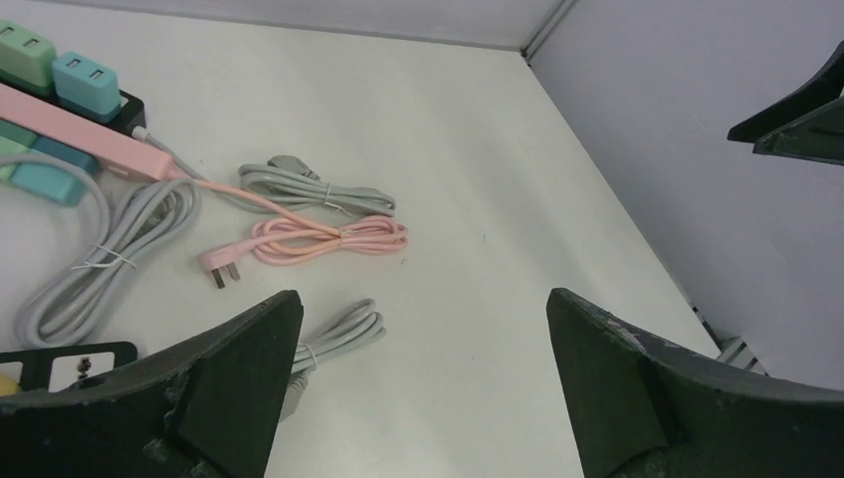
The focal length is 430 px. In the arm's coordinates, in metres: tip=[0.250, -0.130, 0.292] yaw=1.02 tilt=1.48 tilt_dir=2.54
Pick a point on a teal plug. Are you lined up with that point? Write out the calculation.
Teal plug: pixel (86, 80)
Going straight down, the gripper lands at: (276, 430)
Offset right in the picture ≈ -0.216 m
Offset up in the picture ≈ 0.244 m
Picture right, in the arm's axes = (cos(yaw), sin(yaw)) = (cos(1.02), sin(1.02)) = (0.523, 0.852)
Picture up, in the arm's axes = (-sin(yaw), cos(yaw)) = (-0.852, 0.523)
Move = offset right · picture right + offset up · picture up = -0.216 · (0.523, 0.852) + 0.244 · (-0.852, 0.523) = (-0.321, -0.056) m
Target = tip + move = (0.250, -0.130) + (-0.321, -0.056) = (-0.071, -0.186) m
Distance to move = √((-0.321)² + (-0.056)²) = 0.326 m
Lined up (within 0.02 m)? 0.326 ≥ 0.02, so no
